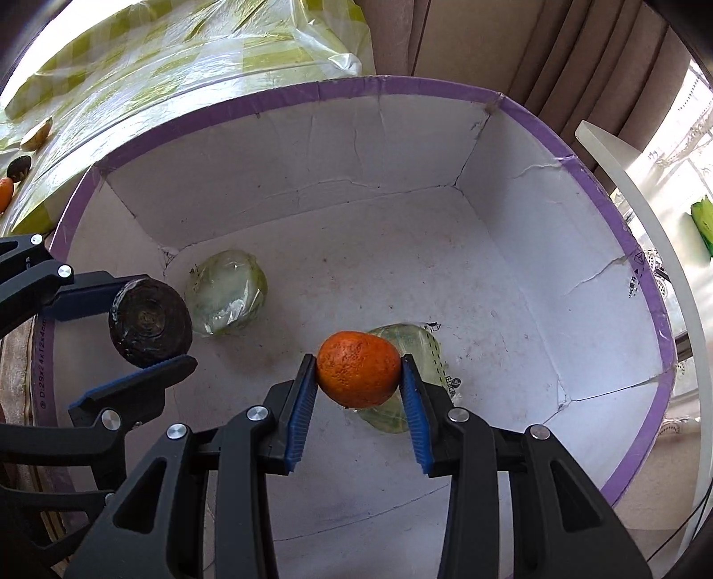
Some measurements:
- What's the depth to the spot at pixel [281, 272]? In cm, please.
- approximately 20.0 centimeters
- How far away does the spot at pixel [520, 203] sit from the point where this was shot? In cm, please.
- approximately 19.1 centimeters
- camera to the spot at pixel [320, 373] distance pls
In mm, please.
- approximately 111 millimeters
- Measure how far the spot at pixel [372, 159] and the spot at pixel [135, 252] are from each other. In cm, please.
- approximately 19.5 centimeters
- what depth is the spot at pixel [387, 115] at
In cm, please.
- approximately 16.0 centimeters
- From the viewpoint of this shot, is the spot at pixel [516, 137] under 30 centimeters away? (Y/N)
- Y
